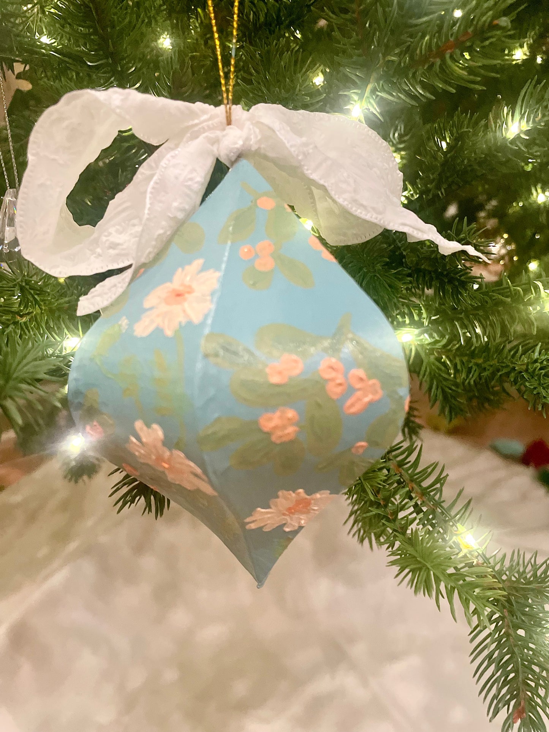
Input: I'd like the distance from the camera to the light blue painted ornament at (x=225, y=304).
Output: roughly 14.3 cm
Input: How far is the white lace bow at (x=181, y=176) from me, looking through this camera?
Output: roughly 15.7 cm
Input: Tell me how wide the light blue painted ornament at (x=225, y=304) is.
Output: roughly 10.6 cm
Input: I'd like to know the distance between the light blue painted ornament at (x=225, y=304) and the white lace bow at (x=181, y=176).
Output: roughly 4.0 cm
